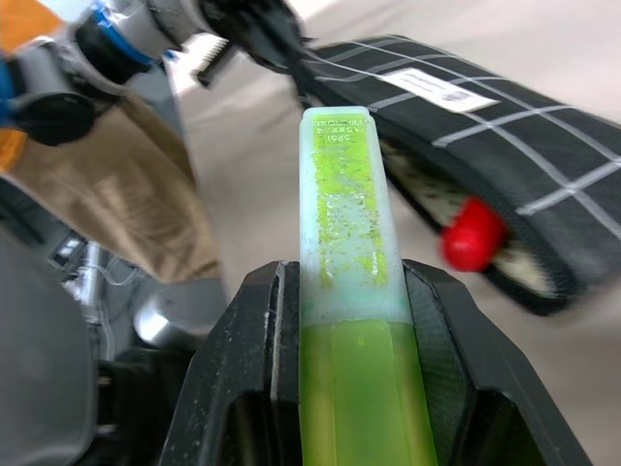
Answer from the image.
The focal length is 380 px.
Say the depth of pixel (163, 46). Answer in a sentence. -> Looking through the camera, pixel (163, 46) is about 30.1 cm away.
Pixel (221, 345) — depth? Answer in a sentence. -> Measured from the camera, pixel (221, 345) is 6.4 cm away.
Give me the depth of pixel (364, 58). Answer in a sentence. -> The distance from the camera to pixel (364, 58) is 20.9 cm.
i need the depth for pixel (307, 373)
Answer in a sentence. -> The distance between the camera and pixel (307, 373) comes out to 7.2 cm.
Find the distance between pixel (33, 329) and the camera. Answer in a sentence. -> Relative to the camera, pixel (33, 329) sits at a depth of 21.6 cm.
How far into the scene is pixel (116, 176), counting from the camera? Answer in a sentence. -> The depth of pixel (116, 176) is 65.9 cm.
